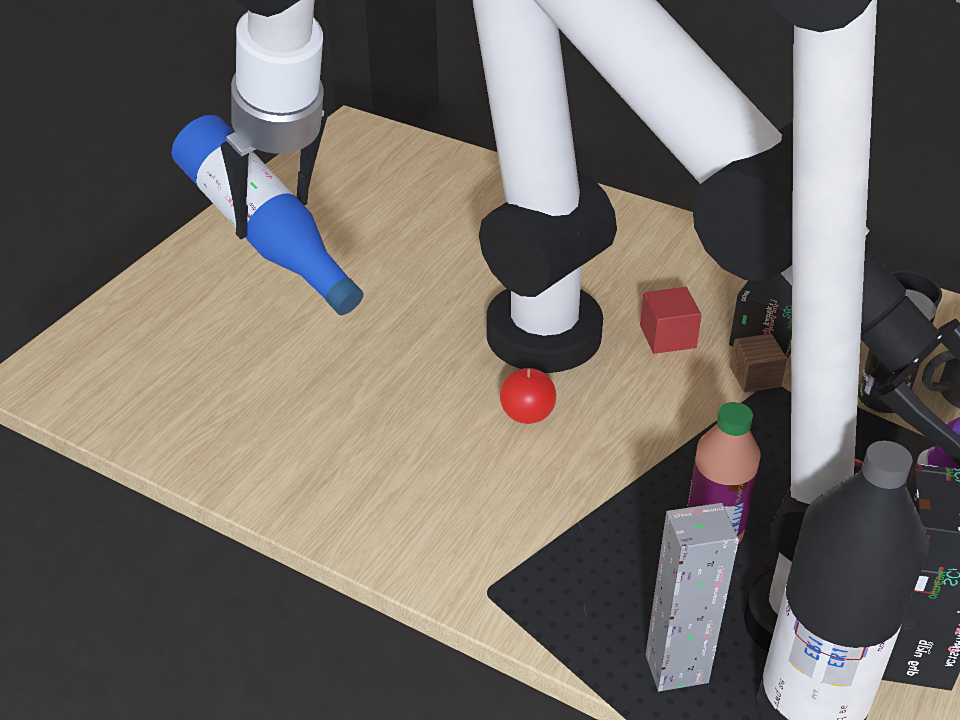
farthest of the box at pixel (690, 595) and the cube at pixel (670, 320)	The cube.
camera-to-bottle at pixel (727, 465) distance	108.5 centimeters.
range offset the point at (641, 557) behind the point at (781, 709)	17.7 centimeters.
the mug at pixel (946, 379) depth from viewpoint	130.8 centimeters.
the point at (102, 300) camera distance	145.2 centimeters.
